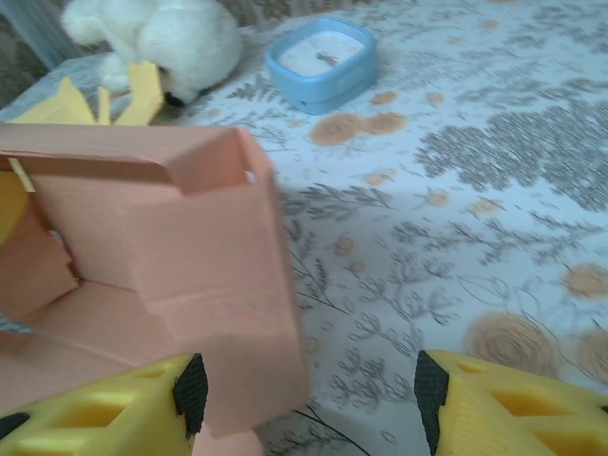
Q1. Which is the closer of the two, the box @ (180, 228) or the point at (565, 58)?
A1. The box @ (180, 228)

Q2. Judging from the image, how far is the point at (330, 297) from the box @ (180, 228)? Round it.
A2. 0.13 m

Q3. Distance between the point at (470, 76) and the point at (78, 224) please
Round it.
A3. 0.32 m

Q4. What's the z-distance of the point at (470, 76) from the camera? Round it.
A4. 0.32 m

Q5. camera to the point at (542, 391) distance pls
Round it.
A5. 0.07 m

